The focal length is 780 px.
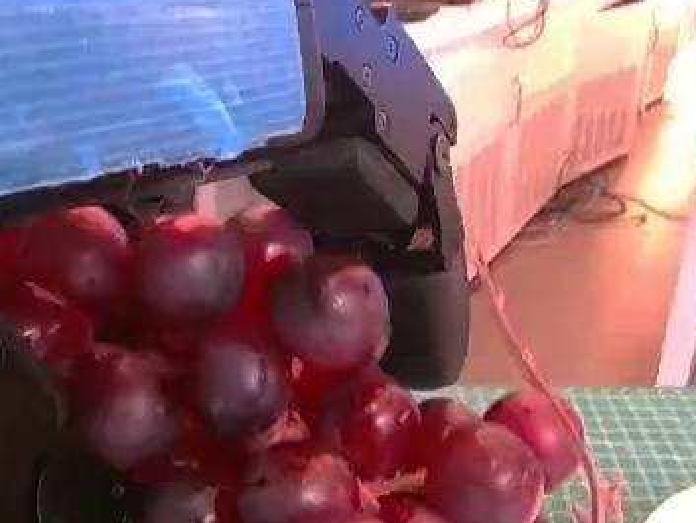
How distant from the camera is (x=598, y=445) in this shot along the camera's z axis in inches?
15.41

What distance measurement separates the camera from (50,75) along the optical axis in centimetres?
6.0

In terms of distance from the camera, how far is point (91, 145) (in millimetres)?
63

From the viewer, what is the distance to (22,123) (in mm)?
59

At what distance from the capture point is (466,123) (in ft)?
6.50

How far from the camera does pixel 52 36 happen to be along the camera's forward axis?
0.06 m

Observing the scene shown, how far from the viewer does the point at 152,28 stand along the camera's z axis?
0.07m

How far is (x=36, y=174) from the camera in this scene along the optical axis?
0.196 ft
